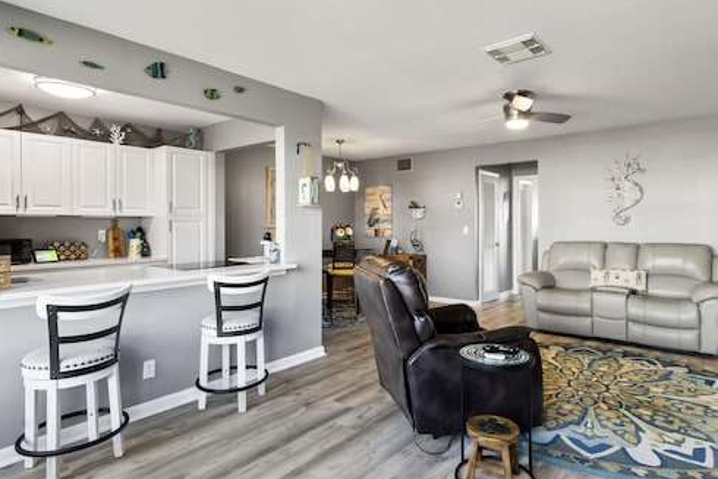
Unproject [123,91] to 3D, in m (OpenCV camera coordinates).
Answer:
(-1.58, -1.01, 3.07)

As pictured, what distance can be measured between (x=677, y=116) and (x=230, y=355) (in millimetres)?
5307

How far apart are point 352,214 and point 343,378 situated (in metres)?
4.76

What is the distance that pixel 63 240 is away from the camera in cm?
502

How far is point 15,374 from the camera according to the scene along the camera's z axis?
2.67 metres

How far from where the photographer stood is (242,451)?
8.75 feet

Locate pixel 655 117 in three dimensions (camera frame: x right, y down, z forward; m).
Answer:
(3.41, -1.40, 4.79)

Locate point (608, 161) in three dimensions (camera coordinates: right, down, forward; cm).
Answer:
(322, -100, 542)

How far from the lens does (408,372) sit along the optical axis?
2602mm

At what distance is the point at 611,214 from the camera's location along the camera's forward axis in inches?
214

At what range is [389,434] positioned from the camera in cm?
282

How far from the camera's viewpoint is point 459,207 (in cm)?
698

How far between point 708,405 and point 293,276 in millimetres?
3409

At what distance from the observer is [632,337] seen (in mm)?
4457

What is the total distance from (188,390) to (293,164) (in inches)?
81.0

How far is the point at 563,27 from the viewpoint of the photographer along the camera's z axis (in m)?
2.60

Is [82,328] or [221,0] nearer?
[221,0]

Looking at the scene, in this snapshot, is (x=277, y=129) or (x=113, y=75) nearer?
(x=113, y=75)

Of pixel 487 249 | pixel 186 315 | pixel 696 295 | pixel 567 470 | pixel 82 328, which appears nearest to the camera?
pixel 567 470

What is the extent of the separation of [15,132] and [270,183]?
289cm

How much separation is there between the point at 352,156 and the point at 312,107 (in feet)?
11.1

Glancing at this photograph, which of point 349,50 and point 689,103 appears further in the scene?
point 689,103

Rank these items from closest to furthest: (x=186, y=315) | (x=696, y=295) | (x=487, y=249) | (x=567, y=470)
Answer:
(x=567, y=470) < (x=186, y=315) < (x=696, y=295) < (x=487, y=249)
